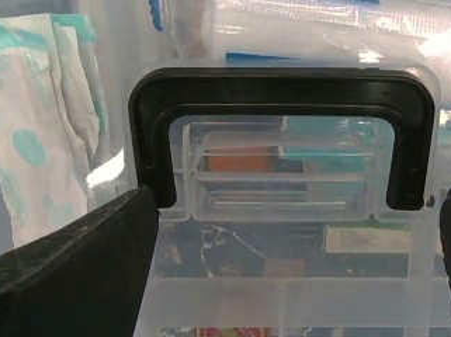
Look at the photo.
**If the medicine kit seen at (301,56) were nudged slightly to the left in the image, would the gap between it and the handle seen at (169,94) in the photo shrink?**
yes

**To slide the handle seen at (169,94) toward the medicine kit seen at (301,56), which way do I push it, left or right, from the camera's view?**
right

